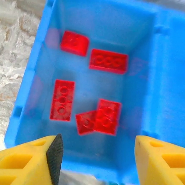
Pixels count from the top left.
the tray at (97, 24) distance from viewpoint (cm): 27.6
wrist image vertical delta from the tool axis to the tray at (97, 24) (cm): up by 3.5
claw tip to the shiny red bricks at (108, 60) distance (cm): 21.6
